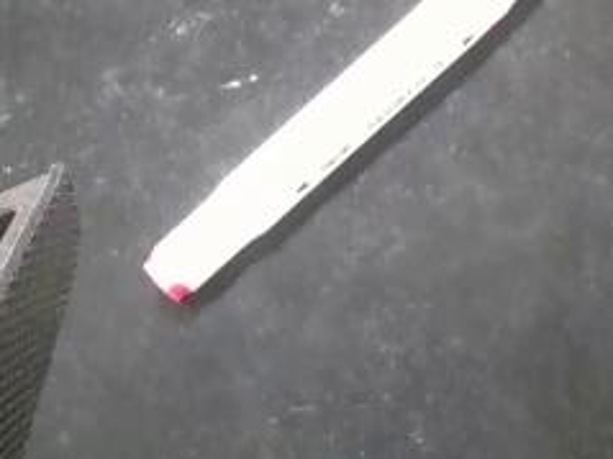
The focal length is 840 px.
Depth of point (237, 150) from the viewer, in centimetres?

23.7 centimetres

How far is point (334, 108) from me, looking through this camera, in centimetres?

22.0 centimetres

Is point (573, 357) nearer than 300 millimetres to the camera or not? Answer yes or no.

Yes

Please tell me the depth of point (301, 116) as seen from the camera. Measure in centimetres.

22.3 centimetres

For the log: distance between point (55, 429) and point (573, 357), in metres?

0.133 metres

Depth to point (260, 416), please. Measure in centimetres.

20.7 centimetres

